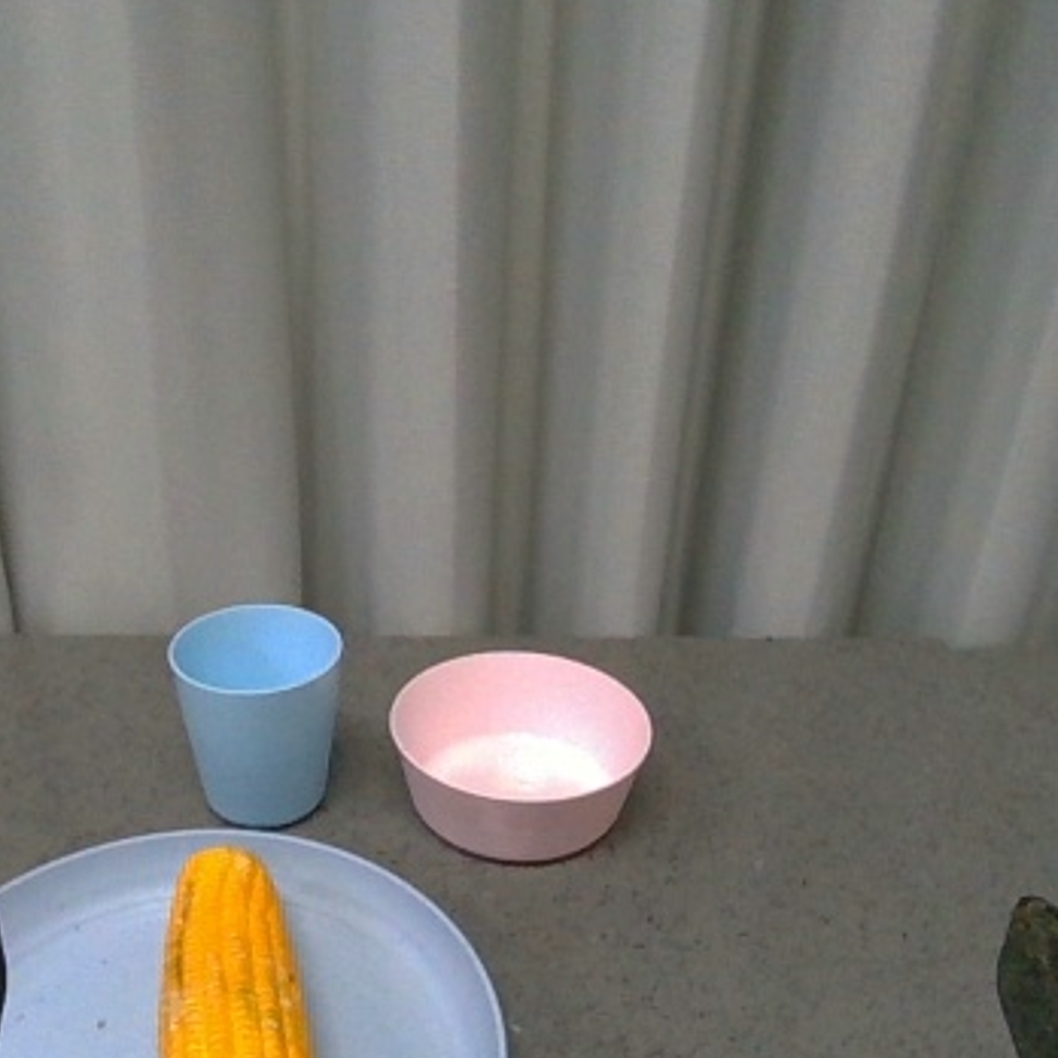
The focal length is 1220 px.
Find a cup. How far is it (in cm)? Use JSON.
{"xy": [272, 709], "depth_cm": 51.8}
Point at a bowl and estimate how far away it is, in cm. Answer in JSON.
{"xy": [521, 746], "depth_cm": 60.6}
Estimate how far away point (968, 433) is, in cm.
67.3
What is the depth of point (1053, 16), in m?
0.572
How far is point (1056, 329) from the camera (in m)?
0.618
